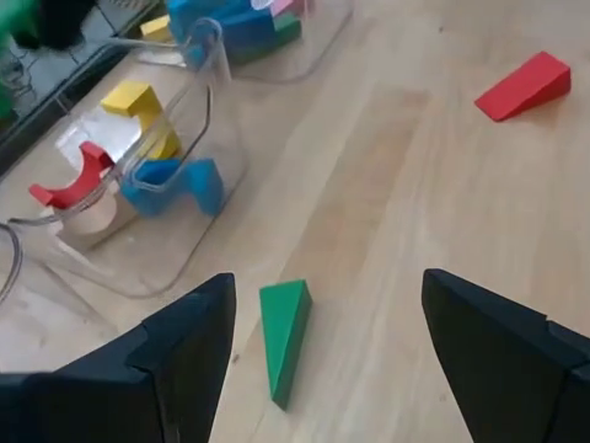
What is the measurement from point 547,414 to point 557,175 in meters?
0.262

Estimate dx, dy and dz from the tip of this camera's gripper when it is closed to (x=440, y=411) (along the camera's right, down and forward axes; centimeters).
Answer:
(6.7, 7.7, 9.4)

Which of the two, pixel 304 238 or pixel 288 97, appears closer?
pixel 304 238

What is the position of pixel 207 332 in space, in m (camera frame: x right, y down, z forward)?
(-0.018, 0.023, 0.082)

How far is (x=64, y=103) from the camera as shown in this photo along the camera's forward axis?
413 mm

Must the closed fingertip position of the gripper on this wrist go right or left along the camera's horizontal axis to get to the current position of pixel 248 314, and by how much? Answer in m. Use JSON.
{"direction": "left", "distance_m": 0.038}

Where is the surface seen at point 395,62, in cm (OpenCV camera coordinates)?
(9.3, -14.8, 37.1)

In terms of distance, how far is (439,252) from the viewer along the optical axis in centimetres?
25.5

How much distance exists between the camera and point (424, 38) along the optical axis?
38.5 centimetres

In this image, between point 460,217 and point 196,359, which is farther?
point 460,217

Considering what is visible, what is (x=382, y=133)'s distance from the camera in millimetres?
322

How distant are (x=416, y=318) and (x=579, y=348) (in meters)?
0.175

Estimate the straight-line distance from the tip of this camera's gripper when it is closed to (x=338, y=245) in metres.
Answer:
0.162

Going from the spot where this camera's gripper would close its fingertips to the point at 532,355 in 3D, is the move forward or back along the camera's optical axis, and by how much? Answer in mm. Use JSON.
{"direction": "back", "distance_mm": 46}

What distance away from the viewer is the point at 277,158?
1.069ft

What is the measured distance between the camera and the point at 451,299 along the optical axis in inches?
3.46

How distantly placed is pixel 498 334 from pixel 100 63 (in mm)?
492

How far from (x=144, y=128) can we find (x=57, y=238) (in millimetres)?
112

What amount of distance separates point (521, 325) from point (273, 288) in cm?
16.5

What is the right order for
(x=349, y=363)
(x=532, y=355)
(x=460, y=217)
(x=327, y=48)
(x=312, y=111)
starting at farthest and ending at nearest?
1. (x=327, y=48)
2. (x=312, y=111)
3. (x=460, y=217)
4. (x=349, y=363)
5. (x=532, y=355)

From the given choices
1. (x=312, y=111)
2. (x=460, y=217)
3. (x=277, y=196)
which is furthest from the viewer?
(x=312, y=111)

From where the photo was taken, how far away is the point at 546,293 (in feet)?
0.753

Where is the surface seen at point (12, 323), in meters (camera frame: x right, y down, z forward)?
(-0.200, 0.072, 0.275)

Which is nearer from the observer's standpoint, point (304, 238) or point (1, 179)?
point (304, 238)

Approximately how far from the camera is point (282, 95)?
0.371m

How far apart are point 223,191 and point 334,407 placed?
0.176 meters

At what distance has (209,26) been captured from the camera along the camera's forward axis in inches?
15.12
